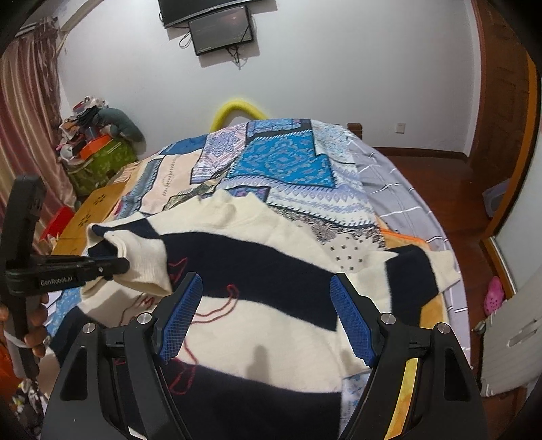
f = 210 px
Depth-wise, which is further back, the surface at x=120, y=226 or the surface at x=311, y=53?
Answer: the surface at x=311, y=53
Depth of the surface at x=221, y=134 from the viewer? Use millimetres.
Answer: 709 mm
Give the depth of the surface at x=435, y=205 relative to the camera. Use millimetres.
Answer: 985 mm
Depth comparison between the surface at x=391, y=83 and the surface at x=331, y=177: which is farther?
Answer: the surface at x=391, y=83
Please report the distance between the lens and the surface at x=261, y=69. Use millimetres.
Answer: 1114 mm
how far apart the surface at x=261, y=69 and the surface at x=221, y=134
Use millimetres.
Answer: 823 mm
